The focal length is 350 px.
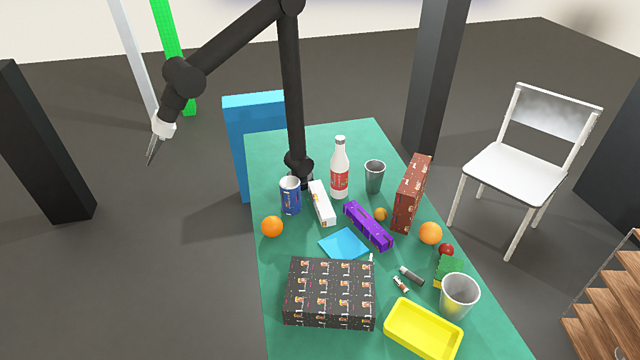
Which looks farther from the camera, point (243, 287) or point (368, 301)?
point (243, 287)

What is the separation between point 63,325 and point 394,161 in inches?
72.64

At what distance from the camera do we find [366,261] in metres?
0.932

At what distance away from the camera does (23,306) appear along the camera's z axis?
189.7cm

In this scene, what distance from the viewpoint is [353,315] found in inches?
32.21

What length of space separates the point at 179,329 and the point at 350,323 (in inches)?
50.89

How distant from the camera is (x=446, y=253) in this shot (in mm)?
993

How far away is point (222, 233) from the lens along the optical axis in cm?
227.4

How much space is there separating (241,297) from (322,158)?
0.994 meters

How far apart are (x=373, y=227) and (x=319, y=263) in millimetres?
220

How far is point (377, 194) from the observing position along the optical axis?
1.227 m

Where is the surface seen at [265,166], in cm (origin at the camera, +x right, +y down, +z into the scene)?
(-20.9, -5.3, 136.0)

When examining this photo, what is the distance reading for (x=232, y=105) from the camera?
2018mm

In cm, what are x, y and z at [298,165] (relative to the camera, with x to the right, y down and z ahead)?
(-6.9, -4.8, 117.1)

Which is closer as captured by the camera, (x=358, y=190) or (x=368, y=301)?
(x=368, y=301)

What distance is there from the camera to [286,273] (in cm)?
98.6

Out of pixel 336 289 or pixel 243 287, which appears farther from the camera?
pixel 243 287
